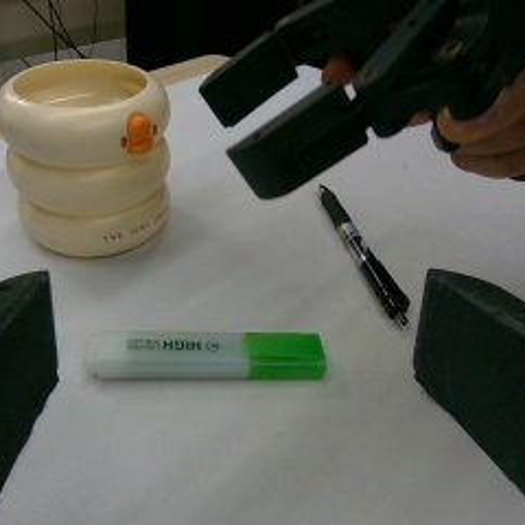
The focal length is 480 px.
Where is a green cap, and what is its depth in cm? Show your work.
Location: (285, 355)
Edges: (248, 356), (324, 356)
Size in pixels = 324 - 248 = 76 px
True size ~ 3.9 cm
Distance from the camera = focal length * true size / size in pixels = 480 * 3.9 / 76 = 24.6 cm
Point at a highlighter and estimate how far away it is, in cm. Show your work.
Location: (254, 355)
Edges: (86, 353), (324, 357)
Size in pixels = sqrt((324 - 86)**2 + (357 - 353)**2) = 238 px
True size ~ 11.9 cm
Distance from the camera = focal length * true size / size in pixels = 480 * 11.9 / 238 = 24.0 cm
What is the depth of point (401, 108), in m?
0.138
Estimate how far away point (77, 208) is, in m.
0.277
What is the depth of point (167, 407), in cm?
22.6
